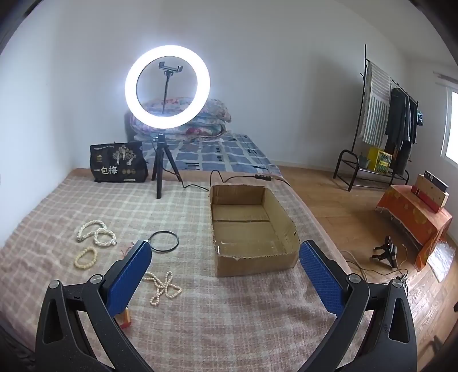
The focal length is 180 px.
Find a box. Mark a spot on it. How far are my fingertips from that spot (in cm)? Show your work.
Where the fingertips would meet: at (226, 238), depth: about 12.9 cm
Box: at (252, 229), depth: about 42.9 cm
Ahead = object depth - fingertip depth = 42.9 - 12.9 = 30.0 cm
Right of the fingertips: about 6.6 cm
Down from the fingertips: about 6.1 cm
Total distance = sqrt(ahead^2 + right^2 + down^2) = sqrt(30.0^2 + 6.6^2 + 6.1^2) = 31.3 cm
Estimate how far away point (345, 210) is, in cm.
117.6
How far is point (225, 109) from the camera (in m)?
1.189
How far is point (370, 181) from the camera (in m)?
1.845
